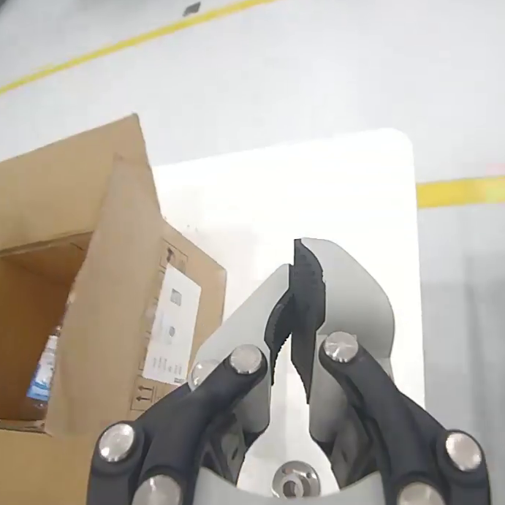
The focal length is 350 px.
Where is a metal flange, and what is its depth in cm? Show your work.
Pixel: (294, 480)
Edge pixels: (272, 479), (319, 479)
Apparent span = 319 − 272 = 47 px
True span ≈ 5.6 cm
Depth = focal length × true span ÷ apparent span = 350 × 5.6 ÷ 47 = 41.7 cm
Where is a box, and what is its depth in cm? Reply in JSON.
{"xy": [9, 302], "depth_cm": 50.9}
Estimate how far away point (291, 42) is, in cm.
179.1
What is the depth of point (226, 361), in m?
0.087
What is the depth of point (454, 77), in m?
1.382
